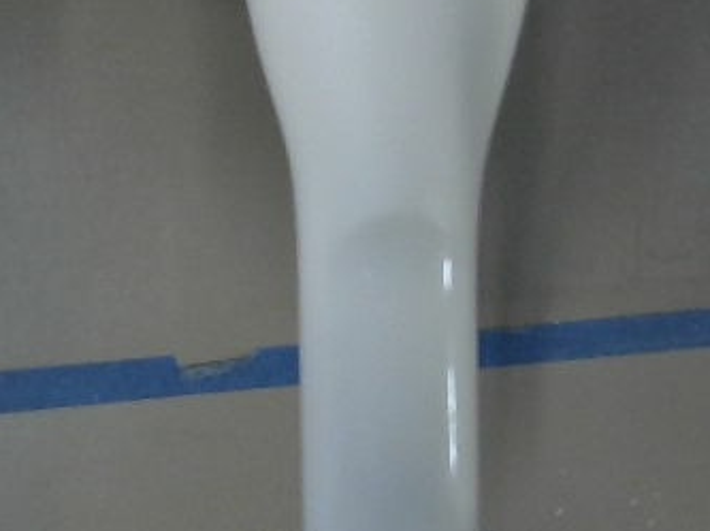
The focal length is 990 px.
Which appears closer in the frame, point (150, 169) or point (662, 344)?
point (150, 169)

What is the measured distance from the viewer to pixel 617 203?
0.204 meters

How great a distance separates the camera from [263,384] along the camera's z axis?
205 millimetres

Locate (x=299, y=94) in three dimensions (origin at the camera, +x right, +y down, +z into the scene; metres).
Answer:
(-0.007, -0.021, 0.123)

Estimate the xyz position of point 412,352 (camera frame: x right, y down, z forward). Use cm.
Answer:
(0.7, 1.1, 12.8)

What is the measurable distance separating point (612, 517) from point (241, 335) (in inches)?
4.18

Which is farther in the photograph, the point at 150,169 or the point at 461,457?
the point at 150,169

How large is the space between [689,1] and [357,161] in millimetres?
97

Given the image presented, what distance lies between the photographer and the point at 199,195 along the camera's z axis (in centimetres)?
18.4

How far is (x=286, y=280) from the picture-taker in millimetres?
196

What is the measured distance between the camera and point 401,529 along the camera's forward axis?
0.132 metres

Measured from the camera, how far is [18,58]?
16.6cm

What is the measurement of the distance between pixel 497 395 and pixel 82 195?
0.326 feet

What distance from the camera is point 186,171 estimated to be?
0.181m

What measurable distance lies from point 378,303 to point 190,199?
6.9 centimetres

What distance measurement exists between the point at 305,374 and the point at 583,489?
0.410ft

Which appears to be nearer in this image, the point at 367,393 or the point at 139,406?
the point at 367,393

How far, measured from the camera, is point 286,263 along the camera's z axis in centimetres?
19.4

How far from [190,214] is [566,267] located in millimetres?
79

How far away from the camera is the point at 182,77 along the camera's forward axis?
17.3cm

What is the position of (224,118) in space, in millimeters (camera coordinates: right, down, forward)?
(-24, -27, 178)

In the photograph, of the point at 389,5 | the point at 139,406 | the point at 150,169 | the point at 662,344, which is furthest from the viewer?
the point at 662,344

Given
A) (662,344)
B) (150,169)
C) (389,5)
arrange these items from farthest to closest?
(662,344)
(150,169)
(389,5)
